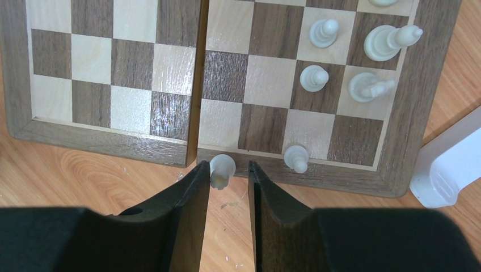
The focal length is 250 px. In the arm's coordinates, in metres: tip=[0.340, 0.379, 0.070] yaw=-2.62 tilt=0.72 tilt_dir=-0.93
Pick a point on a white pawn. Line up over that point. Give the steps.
White pawn: at (222, 169)
Where the gripper would land: (232, 160)
Gap right in the picture: about -0.005 m
Gap up in the picture: about -0.005 m
Picture right, in the arm's axes = (cos(yaw), sin(yaw)) = (cos(-2.62), sin(-2.62)) = (-0.867, -0.498)
Picture up, in the arm's axes = (-sin(yaw), cos(yaw)) = (0.498, -0.867)
Move = gap right * picture right + gap up * picture up = -0.005 * (-0.867, -0.498) + (-0.005) * (0.498, -0.867) = (0.002, 0.007) m
New position = tip + move = (0.340, 0.379) + (0.002, 0.007) = (0.342, 0.386) m
Length of the move = sqrt(0.002^2 + 0.007^2) = 0.007 m
Already lined up (within 0.02 m)? 0.007 < 0.02, so yes
